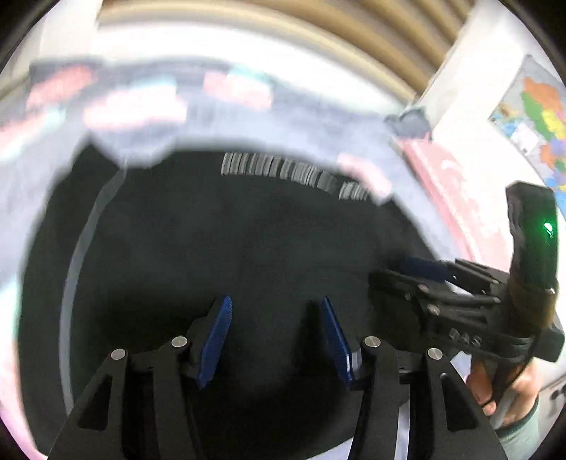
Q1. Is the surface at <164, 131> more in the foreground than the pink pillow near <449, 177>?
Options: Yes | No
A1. Yes

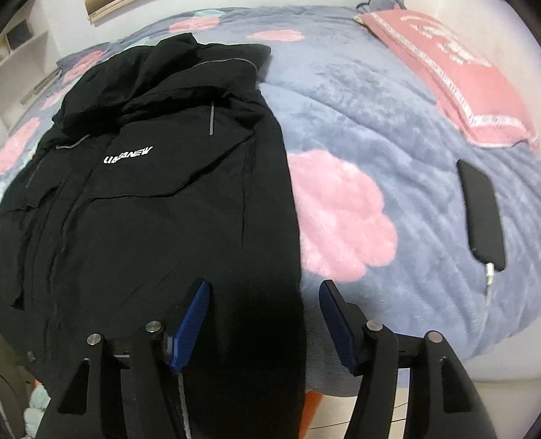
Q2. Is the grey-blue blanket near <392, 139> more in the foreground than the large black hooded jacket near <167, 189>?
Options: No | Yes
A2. No

